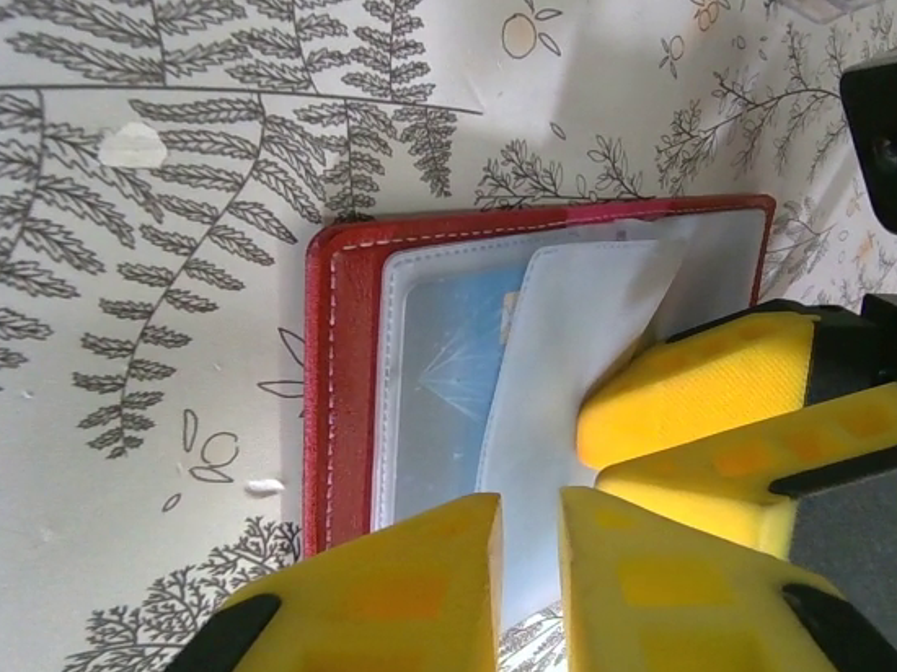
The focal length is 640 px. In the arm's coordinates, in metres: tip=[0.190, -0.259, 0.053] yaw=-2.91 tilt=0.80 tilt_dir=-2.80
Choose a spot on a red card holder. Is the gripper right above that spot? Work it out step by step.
Red card holder: pixel (348, 255)
Spot straight below the gripper: (394, 430)
Gap right in the image ~ -0.005 m
Gap up in the image ~ 0.035 m
Image right, in the arm's axes = (cos(yaw), sin(yaw)) = (cos(-2.91), sin(-2.91)) = (-0.973, -0.230)
Image up, in the arm's axes = (-sin(yaw), cos(yaw)) = (0.230, -0.973)
Move = gap right * image right + gap up * image up = -0.005 * (-0.973, -0.230) + 0.035 * (0.230, -0.973) = (0.013, -0.033) m
Target = tip + move = (0.190, -0.259) + (0.013, -0.033) = (0.203, -0.292) m
Distance to move = sqrt(0.013**2 + (-0.033)**2) = 0.035 m
Lined up (within 0.02 m)? 0.035 >= 0.02, so no
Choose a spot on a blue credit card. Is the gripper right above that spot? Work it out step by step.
Blue credit card: pixel (457, 315)
Spot straight below the gripper: (394, 430)
Gap right in the image ~ 0.016 m
Gap up in the image ~ 0.018 m
Image right, in the arm's axes = (cos(yaw), sin(yaw)) = (cos(-2.91), sin(-2.91)) = (-0.973, -0.230)
Image up, in the arm's axes = (-sin(yaw), cos(yaw)) = (0.230, -0.973)
Move = gap right * image right + gap up * image up = 0.016 * (-0.973, -0.230) + 0.018 * (0.230, -0.973) = (-0.011, -0.021) m
Target = tip + move = (0.190, -0.259) + (-0.011, -0.021) = (0.179, -0.280) m
Distance to move = sqrt((-0.011)**2 + (-0.021)**2) = 0.024 m
Lined up (within 0.02 m)? 0.024 >= 0.02, so no
